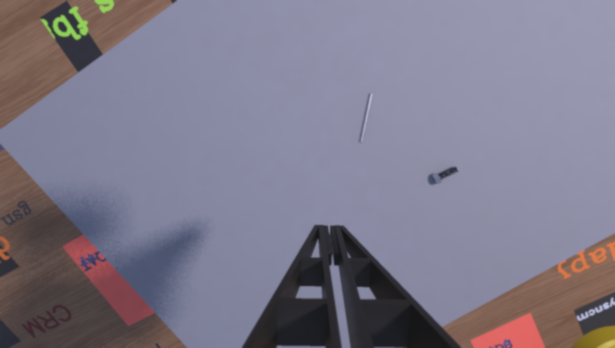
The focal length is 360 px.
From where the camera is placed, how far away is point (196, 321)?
362mm

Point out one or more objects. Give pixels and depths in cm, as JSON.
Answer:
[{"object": "bolt", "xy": [444, 175], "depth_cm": 32.3}]

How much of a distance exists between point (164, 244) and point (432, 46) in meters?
0.298

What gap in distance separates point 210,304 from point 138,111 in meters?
0.196

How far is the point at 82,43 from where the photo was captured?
287mm

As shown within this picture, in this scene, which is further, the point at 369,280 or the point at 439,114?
the point at 439,114

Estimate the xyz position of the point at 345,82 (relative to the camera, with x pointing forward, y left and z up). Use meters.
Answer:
(0.304, -0.032, 0.078)

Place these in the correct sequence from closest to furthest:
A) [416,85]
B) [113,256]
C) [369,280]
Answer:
1. [369,280]
2. [416,85]
3. [113,256]

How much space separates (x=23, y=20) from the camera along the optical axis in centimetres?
28.1

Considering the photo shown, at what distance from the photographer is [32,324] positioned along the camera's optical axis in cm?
35.5

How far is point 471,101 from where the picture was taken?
313mm

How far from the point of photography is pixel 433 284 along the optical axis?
36.2cm

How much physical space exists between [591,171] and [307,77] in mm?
279

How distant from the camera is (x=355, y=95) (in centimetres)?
30.7

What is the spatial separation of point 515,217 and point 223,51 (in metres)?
0.309

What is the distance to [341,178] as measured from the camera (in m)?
0.327

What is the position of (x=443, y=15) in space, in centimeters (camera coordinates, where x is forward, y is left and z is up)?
(29.3, -11.1, 13.0)

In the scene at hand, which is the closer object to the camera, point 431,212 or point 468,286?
point 431,212
